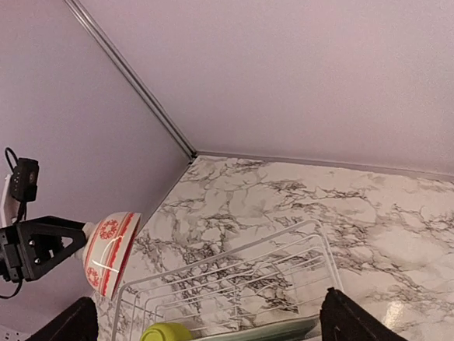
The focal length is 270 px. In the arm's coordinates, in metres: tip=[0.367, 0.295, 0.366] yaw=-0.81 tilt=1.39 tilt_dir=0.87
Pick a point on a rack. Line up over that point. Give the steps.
Rack: at (272, 279)
Going straight down, the gripper lands: below the image
Offset right in the image ≈ -0.069 m
Offset up in the image ≈ 0.207 m
Image right, in the arm's axes = (cos(yaw), sin(yaw)) = (cos(-0.81), sin(-0.81)) = (0.689, -0.724)
Image up, in the arm's axes = (-sin(yaw), cos(yaw)) = (0.724, 0.689)
Move = offset right × image right + offset up × image up = -0.069 × (0.689, -0.724) + 0.207 × (0.724, 0.689) = (0.102, 0.193) m
Target = tip + move = (0.367, 0.295) + (0.102, 0.193) = (0.469, 0.488) m
Distance to move = √(0.102² + 0.193²) = 0.218 m
Lined up already (within 0.02 m)? 0.218 ≥ 0.02, so no
